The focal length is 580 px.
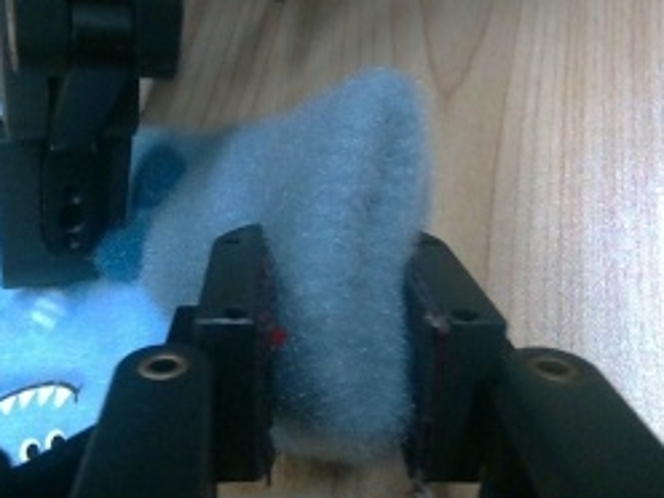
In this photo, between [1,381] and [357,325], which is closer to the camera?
[357,325]

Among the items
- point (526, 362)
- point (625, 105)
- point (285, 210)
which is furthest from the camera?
point (625, 105)

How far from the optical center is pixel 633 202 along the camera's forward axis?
0.114 meters

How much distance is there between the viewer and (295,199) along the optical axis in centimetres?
9.4

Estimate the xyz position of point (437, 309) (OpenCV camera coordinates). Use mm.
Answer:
(13, 8, 77)

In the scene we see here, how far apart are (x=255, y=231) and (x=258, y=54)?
75 millimetres

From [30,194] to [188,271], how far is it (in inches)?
1.12

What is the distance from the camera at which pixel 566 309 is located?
10.9 cm

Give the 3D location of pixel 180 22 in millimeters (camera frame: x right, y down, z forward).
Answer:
(-19, -29, 72)

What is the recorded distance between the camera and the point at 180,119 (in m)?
0.151

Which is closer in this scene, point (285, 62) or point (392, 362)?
point (392, 362)

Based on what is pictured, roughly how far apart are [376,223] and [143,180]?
1.87 inches

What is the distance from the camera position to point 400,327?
0.279ft

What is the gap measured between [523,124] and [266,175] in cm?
5.7

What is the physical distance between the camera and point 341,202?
8.9 centimetres

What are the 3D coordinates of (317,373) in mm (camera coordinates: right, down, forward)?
(-2, 17, 81)

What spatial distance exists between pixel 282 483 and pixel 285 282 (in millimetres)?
45

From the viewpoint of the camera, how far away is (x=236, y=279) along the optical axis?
0.265 ft

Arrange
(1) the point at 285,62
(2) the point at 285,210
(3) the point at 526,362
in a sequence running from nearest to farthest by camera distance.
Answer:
(3) the point at 526,362 → (2) the point at 285,210 → (1) the point at 285,62

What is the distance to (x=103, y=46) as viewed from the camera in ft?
0.226

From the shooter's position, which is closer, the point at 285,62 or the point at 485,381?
the point at 485,381

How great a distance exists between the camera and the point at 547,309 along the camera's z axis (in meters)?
0.110

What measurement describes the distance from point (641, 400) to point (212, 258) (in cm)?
7.4
